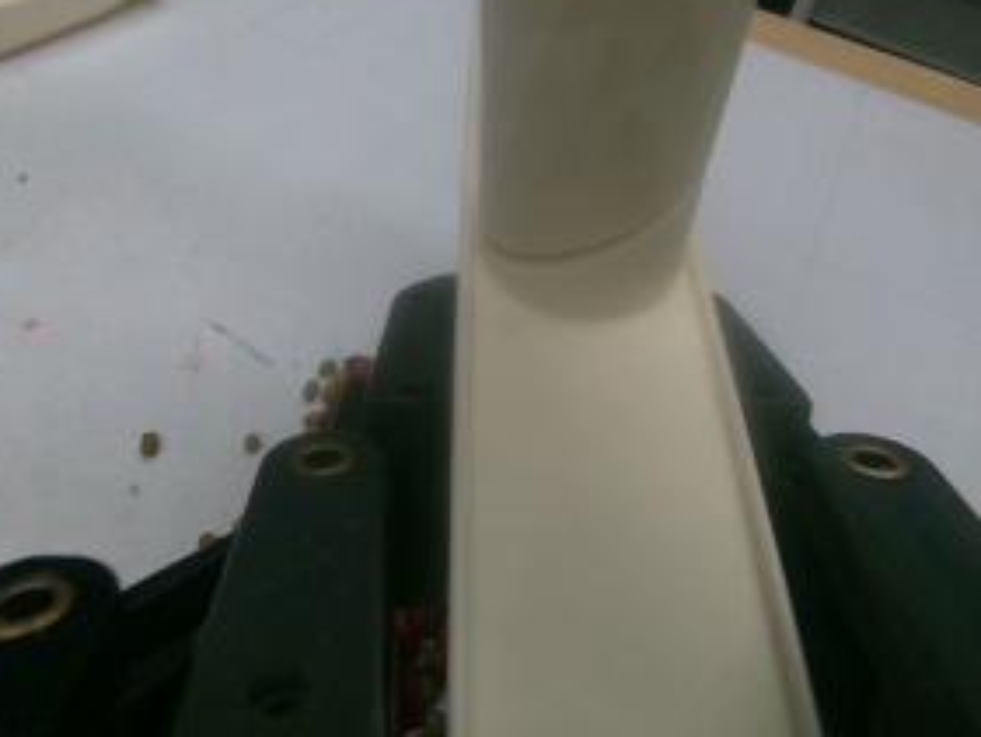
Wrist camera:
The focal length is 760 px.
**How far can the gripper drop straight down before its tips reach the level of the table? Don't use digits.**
Seven centimetres.

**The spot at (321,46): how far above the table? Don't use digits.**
Zero centimetres.

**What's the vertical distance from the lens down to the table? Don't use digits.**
Sixteen centimetres.

